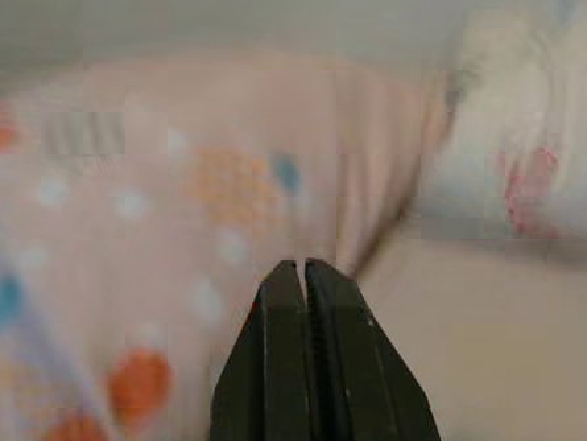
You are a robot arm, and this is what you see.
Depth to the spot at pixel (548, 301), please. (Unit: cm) 38.6cm
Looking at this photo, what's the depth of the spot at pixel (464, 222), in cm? 46.2cm
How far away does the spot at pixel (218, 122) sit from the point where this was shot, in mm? 331mm
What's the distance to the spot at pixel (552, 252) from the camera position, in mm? 439mm
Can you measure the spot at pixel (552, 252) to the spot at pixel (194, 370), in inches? 12.7in
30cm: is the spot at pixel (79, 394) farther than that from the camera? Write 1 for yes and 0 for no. 0
